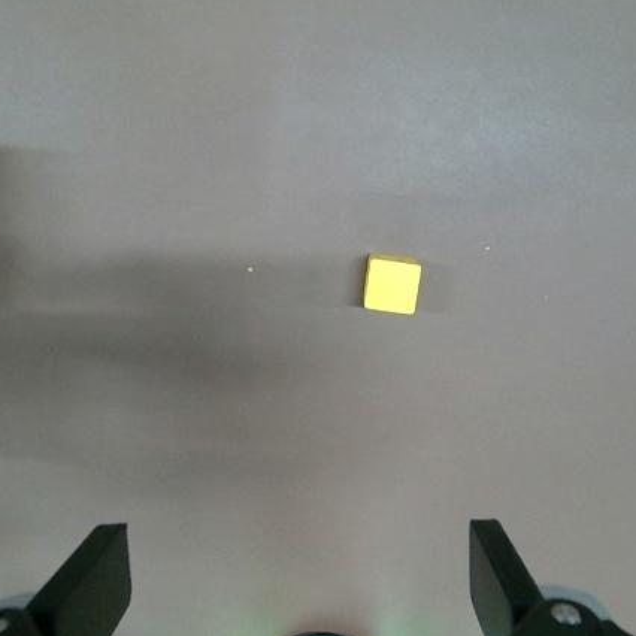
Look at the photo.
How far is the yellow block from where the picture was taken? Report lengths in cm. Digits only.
56.3

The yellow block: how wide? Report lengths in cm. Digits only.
5.2

